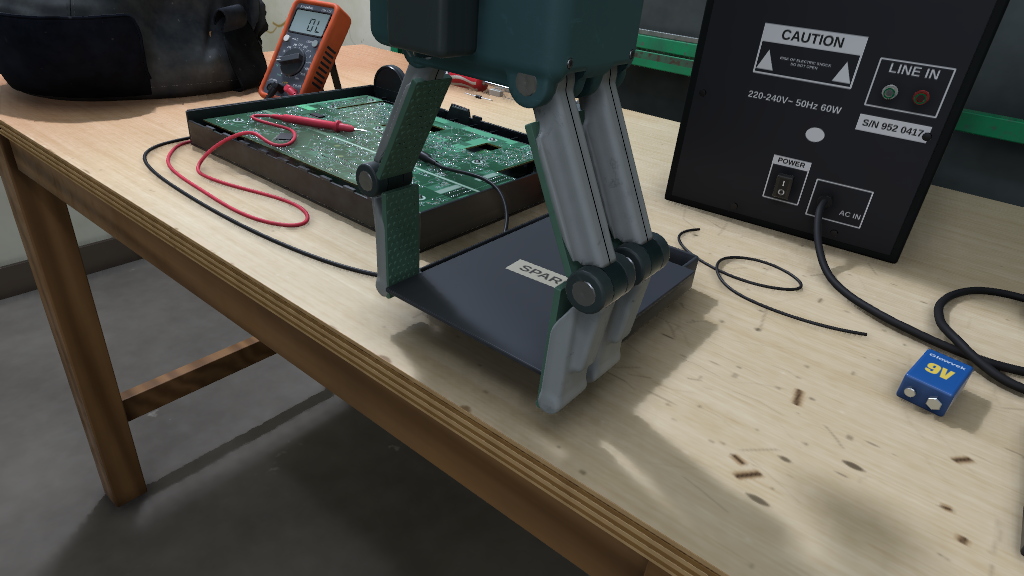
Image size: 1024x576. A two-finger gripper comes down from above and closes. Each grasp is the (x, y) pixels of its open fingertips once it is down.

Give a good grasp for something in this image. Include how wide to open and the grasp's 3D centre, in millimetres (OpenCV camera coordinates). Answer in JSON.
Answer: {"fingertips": [[889, 369], [976, 410]], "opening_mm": 48, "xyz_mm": [252, 61, 376]}

